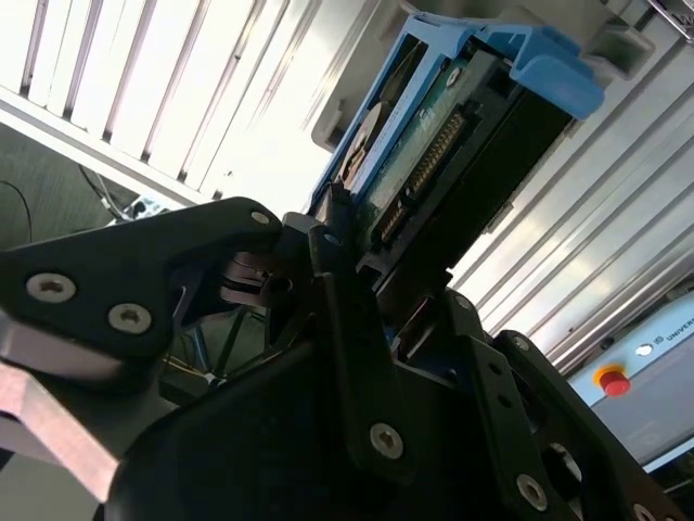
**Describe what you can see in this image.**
A black robotic gripper is at a blue-framed device with a circuit board and a connector, above a ribbed silver metal surface, with a control panel off to the right.

**What's the distance between the surface at [510, 55] and the surface at [265, 398] (meters)? A rough figure will do.**
~0.10 m

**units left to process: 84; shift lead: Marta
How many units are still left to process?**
There are 84 units left to process.

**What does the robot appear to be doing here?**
It seems to be handling a computer part with a blue frame, using its black gripper.

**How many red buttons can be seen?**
There is one red button.

